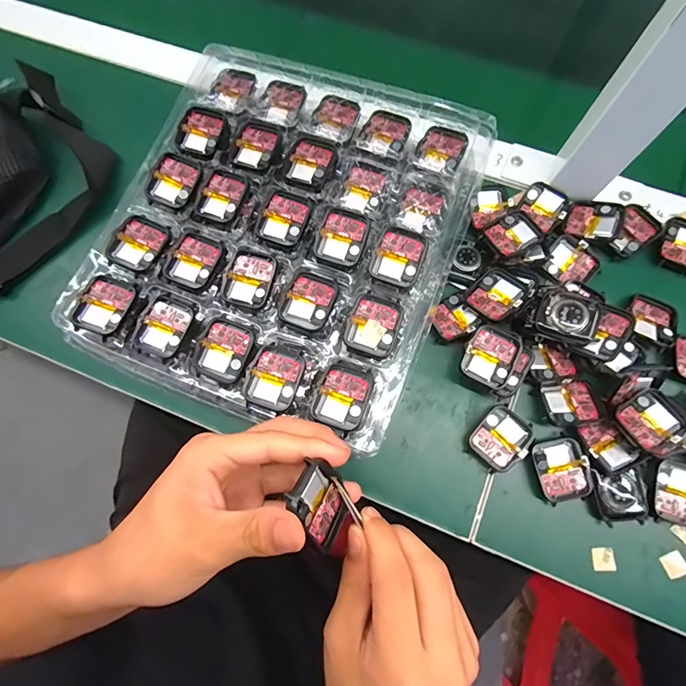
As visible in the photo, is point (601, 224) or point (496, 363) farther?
point (601, 224)

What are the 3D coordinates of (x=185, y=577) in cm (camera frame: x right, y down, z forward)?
(-7.9, 11.8, 19.0)

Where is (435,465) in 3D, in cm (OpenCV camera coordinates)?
(7.3, 9.6, 29.9)

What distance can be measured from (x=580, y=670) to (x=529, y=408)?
1024mm

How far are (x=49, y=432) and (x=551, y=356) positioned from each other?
1.203 metres

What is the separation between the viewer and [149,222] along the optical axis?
0.306 meters

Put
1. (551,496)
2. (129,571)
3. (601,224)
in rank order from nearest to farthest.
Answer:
(129,571)
(551,496)
(601,224)

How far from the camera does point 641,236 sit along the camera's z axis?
32.1cm

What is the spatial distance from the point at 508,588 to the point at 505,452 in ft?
1.149

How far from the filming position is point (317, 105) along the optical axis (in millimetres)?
338

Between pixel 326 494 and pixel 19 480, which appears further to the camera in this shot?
pixel 19 480

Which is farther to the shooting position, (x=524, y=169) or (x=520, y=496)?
(x=524, y=169)

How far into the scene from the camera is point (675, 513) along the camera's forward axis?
0.906 feet

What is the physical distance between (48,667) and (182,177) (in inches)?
13.86

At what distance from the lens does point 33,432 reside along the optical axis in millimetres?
1014

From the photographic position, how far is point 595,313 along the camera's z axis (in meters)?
0.282

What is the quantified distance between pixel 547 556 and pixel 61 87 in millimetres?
620

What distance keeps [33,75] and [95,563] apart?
17.58 inches

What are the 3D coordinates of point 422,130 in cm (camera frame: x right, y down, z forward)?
(6.8, -18.1, 32.4)

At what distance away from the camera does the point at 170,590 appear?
0.630 ft

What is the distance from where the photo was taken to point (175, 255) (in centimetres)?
30.0

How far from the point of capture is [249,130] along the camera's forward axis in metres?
0.325

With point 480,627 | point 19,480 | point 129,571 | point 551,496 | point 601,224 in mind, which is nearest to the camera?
point 129,571
